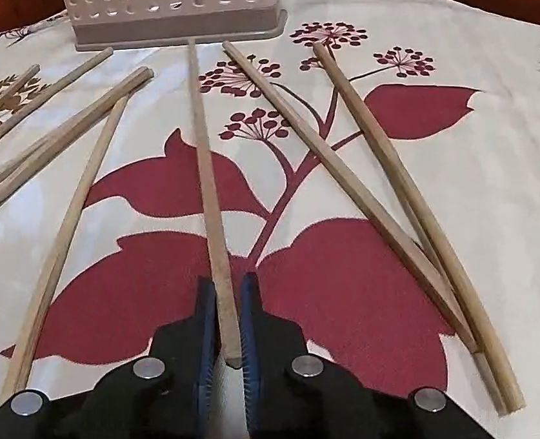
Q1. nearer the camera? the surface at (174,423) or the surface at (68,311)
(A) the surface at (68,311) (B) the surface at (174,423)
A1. B

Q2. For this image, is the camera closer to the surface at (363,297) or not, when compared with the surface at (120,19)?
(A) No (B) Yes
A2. B

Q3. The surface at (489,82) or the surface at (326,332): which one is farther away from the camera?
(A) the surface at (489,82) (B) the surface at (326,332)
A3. A

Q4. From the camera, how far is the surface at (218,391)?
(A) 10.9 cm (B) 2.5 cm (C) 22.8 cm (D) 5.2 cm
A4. A

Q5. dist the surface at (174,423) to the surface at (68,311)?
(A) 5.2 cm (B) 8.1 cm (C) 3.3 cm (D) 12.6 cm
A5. B

